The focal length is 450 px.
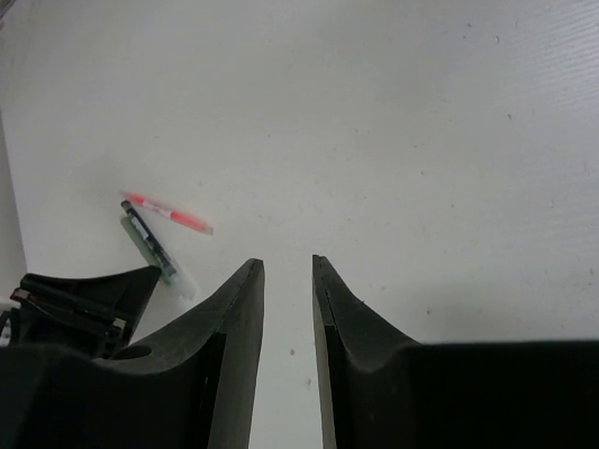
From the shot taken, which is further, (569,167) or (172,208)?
(172,208)

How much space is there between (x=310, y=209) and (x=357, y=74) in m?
0.104

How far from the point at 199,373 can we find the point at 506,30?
0.822 ft

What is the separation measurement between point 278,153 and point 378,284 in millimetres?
128

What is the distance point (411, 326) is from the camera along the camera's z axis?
0.298m

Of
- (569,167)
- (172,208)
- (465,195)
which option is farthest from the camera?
(172,208)

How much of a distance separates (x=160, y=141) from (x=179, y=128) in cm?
3.3

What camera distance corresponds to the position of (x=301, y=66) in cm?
32.7

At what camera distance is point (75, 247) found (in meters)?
0.584

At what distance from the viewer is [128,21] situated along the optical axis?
1.493ft

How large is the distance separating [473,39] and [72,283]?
0.364m

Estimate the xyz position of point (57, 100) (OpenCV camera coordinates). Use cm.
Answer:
(-31.5, -16.2, 57.1)

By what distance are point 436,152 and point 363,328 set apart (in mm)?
210

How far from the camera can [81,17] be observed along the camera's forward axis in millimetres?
513

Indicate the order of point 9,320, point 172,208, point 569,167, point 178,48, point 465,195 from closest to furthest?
point 569,167
point 465,195
point 9,320
point 178,48
point 172,208

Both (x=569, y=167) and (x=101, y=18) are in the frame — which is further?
(x=101, y=18)

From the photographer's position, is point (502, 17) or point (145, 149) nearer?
point (502, 17)

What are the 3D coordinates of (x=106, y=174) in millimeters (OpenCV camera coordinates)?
(-225, -58, 515)

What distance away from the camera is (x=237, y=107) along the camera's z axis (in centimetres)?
37.3

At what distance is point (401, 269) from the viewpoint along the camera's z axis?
0.977 ft

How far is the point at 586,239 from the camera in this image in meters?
0.230

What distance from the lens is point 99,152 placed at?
519mm

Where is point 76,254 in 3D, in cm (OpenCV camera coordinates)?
(-29.2, 3.9, 58.4)
